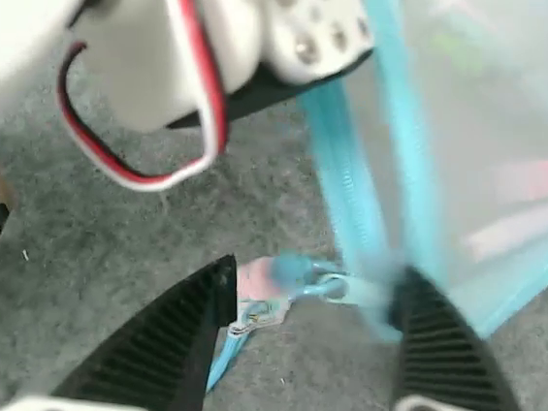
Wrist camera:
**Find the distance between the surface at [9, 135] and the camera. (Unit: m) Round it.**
~0.20 m

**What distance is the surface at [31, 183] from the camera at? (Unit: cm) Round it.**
~21 cm

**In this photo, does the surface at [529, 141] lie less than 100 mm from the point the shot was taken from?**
nope

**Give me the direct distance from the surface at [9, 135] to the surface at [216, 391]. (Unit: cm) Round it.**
~16 cm

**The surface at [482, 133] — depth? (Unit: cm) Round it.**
~23 cm

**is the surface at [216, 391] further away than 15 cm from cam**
yep

